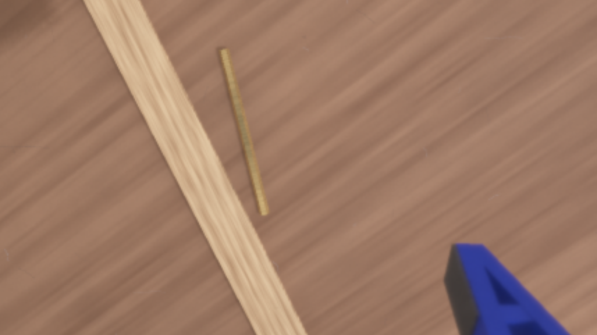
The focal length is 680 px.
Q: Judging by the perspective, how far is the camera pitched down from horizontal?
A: 78 deg.
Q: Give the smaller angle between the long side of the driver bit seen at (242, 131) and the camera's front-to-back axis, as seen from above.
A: 11 deg.
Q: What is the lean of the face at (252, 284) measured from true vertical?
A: 90 deg.
